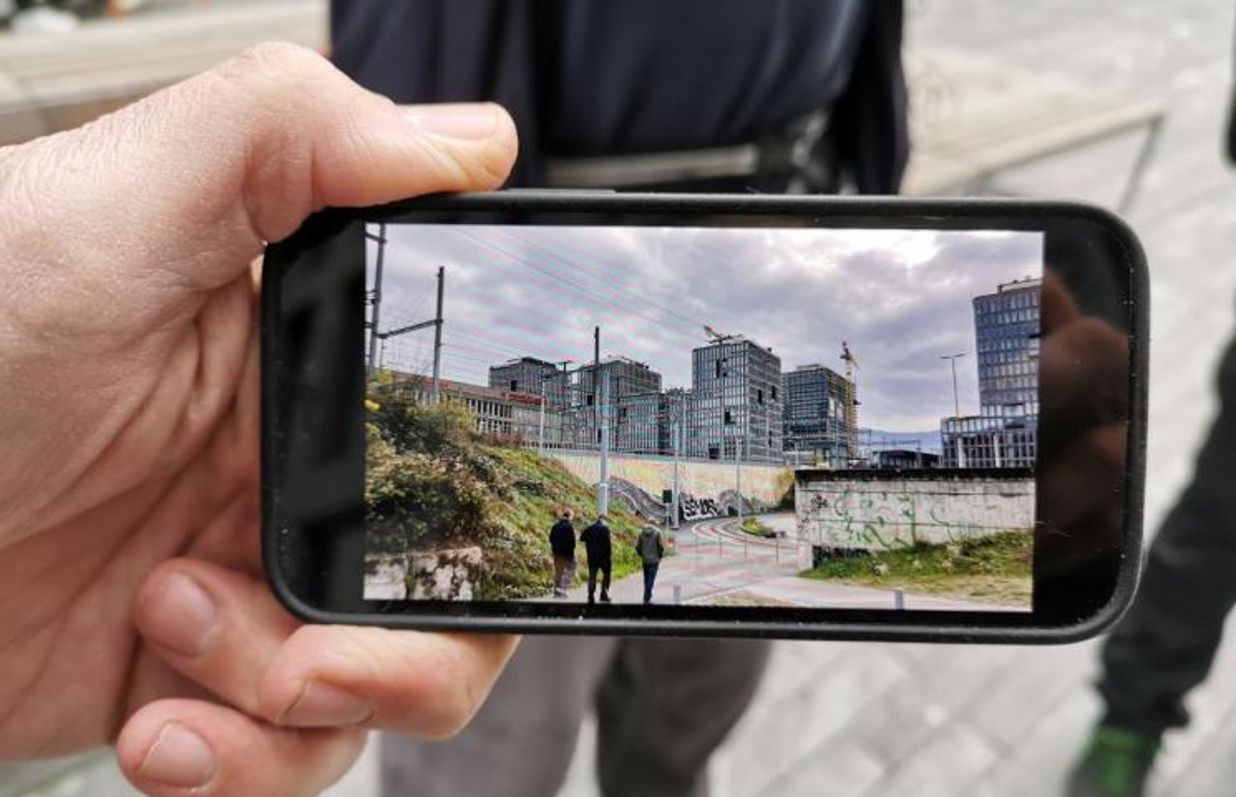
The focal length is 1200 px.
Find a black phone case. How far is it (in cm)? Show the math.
Position in the image: (732, 203)
Opposite edges: (267, 382), (1143, 429)
Size in the image = √((1143 − 267)² + (429 − 382)²) = 877 px
True size ≈ 14.7 cm
Distance from the camera = focal length × true size ÷ size in the image = 1200 × 14.7 ÷ 877 = 20.1 cm
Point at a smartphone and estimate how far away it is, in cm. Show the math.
Position in the image: (705, 417)
Opposite edges: (267, 410), (1143, 417)
Size in the image = √((1143 − 267)² + (417 − 410)²) = 876 px
True size ≈ 15.0 cm
Distance from the camera = focal length × true size ÷ size in the image = 1200 × 15.0 ÷ 876 = 20.5 cm
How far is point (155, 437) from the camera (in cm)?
22.7
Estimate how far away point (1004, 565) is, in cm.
20.4
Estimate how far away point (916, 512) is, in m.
0.20
